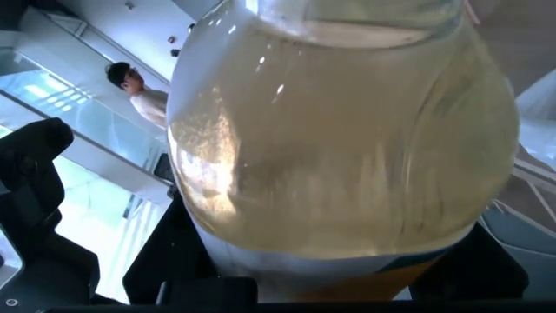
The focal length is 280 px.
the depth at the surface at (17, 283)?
24 centimetres
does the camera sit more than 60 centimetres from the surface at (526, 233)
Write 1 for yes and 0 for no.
1
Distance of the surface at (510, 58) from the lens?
70 centimetres
